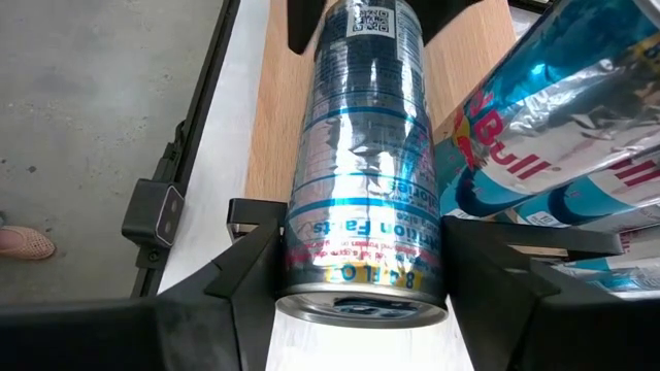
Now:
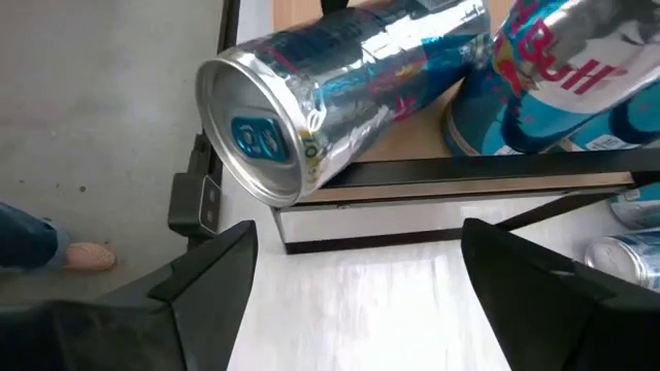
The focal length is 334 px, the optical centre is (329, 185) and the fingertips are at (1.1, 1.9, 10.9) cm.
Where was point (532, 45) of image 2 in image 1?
[486, 131]
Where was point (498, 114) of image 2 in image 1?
[453, 181]
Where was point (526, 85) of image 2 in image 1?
[478, 162]
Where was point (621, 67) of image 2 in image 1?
[555, 165]
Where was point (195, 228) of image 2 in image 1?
[150, 237]
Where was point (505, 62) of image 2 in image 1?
[463, 138]
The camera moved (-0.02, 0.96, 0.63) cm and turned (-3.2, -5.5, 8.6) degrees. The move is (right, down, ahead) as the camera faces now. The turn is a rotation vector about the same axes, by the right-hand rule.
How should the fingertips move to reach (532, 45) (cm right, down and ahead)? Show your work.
Match in image 1: (486, 131)
Lens distortion: small
Corrected for the turn = (486, 131) rotated by (3.2, 5.5, -8.6) degrees = (517, 81)
Parallax in y = 81 - 45 = 36 px
Pixels from centre = 81 - 185 = -104 px
Depth = (focal length * move down - pixels from centre * move ahead) / parallax = (334 * 0.96 - (-104) * 0.63) / 36 = (320.64 - (-65.52)) / 36 = 386.16 / 36 = 10.7 cm
Right of the camera = (x - centre x) * depth / focal length = (532 - 329) * 10.7 / 334 = 6.5 cm
Down from the camera = (y - centre y) * depth / focal length = (45 - 185) * 10.7 / 334 = -4.5 cm
Offset = (right, down, depth) - fingertips = (6.5, -4.5, 10.7) - (1.1, 1.9, 10.9) = (5.4, -6.4, -0.2) cm
If I closed now, would that point be between the fingertips? no
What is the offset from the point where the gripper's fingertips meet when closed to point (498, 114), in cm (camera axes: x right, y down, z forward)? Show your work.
Match in image 1: (453, 181)
Lens distortion: small
Corrected for the turn = (453, 181) rotated by (3.2, 5.5, -8.6) degrees = (488, 140)
Parallax in y = 140 - 114 = 26 px
Pixels from centre = 140 - 185 = -45 px
Depth = (focal length * move down - pixels from centre * move ahead) / parallax = (334 * 0.96 - (-45) * 0.63) / 26 = (320.64 - (-28.35)) / 26 = 348.99 / 26 = 13.4 cm
Right of the camera = (x - centre x) * depth / focal length = (498 - 329) * 13.4 / 334 = 6.8 cm
Down from the camera = (y - centre y) * depth / focal length = (114 - 185) * 13.4 / 334 = -2.8 cm
Offset = (right, down, depth) - fingertips = (6.8, -2.8, 13.4) - (1.1, 1.9, 10.9) = (5.7, -4.7, 2.5) cm
If I closed now, would that point be between the fingertips? no
